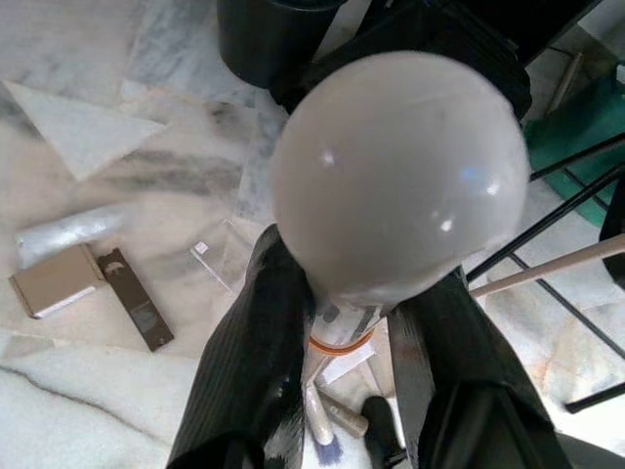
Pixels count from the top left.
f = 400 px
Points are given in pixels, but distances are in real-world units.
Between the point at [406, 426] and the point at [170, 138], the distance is 840 mm.
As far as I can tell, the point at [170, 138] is 818 mm from the camera.
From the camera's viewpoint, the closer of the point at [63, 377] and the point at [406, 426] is the point at [406, 426].
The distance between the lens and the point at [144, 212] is 755 mm.
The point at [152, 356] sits 691 mm from the camera.
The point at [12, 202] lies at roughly 697 mm from the camera.
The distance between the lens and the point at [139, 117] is 812 mm.
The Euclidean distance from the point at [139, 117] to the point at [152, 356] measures 476 mm.
